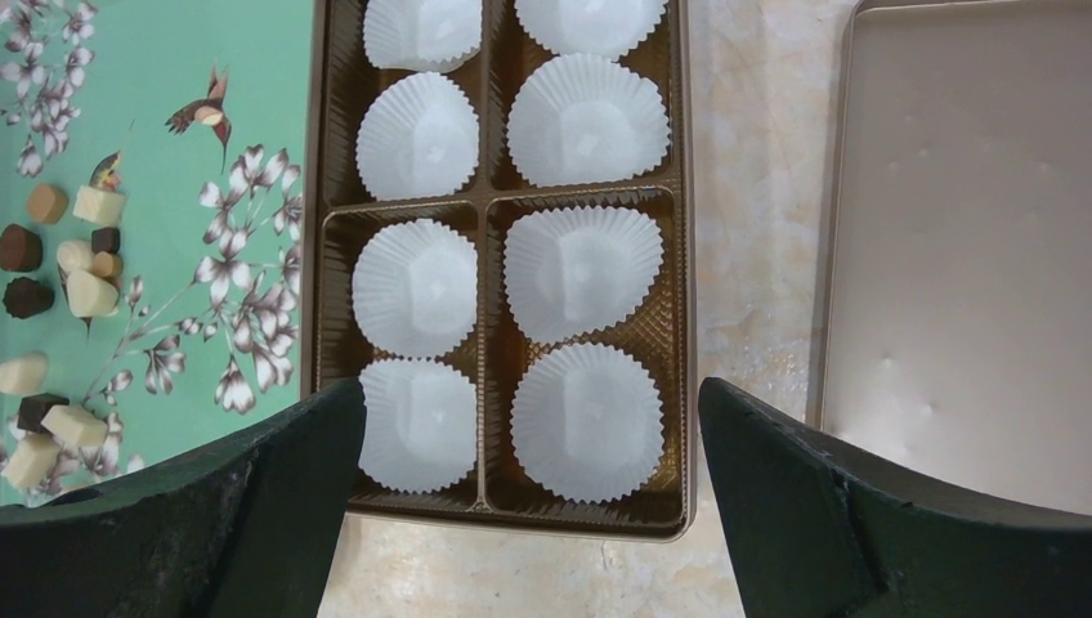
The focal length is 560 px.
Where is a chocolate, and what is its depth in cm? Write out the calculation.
Position in the image: (90, 294)
Edges: (92, 273), (92, 316)
Apparent size = 316 - 273 = 43 px
True size ≈ 3.0 cm
Distance from the camera = focal length · true size / apparent size = 560 · 3.0 / 43 = 39.1 cm
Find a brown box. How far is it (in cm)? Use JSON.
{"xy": [496, 198], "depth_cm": 27.8}
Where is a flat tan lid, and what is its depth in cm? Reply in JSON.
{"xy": [966, 258], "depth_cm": 26.3}
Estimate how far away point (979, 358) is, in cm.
25.8
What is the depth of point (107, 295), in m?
0.387
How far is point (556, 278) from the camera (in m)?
0.310
